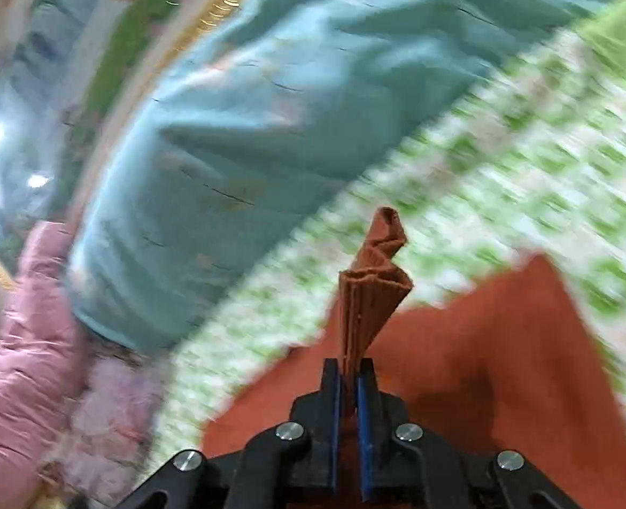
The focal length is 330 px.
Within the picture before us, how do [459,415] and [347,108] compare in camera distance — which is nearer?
[459,415]

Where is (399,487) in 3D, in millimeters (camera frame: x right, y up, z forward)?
(19, -53, 60)

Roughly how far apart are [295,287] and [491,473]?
1.262 feet

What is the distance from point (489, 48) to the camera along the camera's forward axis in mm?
291

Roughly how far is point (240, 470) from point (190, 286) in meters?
0.52

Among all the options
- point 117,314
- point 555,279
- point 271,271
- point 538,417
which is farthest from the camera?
point 117,314

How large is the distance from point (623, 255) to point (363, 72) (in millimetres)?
315

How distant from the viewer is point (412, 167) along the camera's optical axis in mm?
349

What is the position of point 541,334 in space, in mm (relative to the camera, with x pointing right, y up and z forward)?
(129, -43, 150)

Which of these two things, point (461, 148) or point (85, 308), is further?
point (85, 308)

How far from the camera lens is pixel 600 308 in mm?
142

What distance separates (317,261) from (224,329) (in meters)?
0.21

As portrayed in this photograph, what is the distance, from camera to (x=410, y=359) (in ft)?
0.79

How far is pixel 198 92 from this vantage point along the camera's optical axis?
15.70 inches

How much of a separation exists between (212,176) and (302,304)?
0.701 feet

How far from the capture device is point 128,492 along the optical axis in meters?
0.47

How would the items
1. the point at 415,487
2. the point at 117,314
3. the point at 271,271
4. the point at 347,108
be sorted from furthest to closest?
the point at 117,314
the point at 271,271
the point at 347,108
the point at 415,487

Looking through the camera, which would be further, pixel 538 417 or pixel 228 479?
pixel 538 417

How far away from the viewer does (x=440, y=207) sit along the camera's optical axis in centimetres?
34.0

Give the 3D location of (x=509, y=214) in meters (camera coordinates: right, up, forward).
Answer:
(0.172, 0.039, 0.253)

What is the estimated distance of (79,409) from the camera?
0.55 metres

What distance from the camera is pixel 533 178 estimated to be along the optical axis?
25.0 centimetres

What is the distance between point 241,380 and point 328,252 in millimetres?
212
